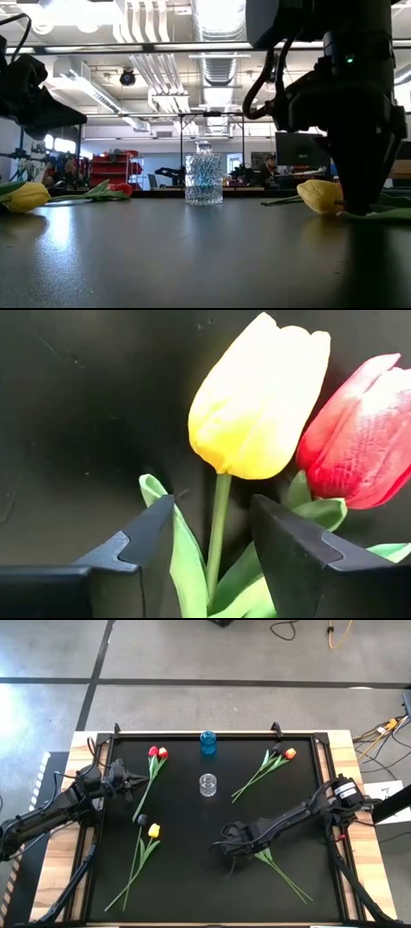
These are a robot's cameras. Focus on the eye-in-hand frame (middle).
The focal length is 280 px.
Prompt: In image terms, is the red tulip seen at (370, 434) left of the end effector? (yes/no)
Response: no

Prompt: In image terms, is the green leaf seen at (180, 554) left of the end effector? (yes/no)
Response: yes

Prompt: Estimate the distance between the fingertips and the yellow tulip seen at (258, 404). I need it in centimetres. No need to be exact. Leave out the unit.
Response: 5

